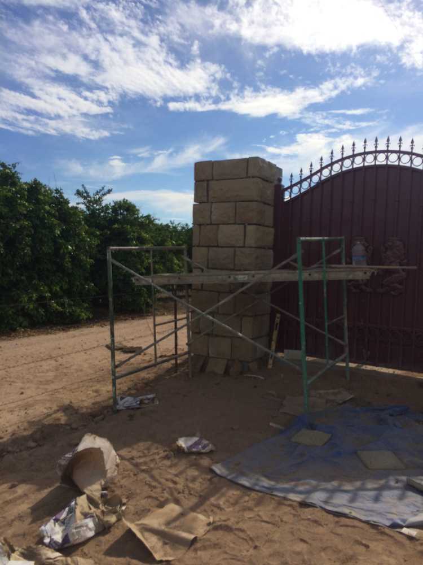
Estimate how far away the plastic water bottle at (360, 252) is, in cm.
601.6
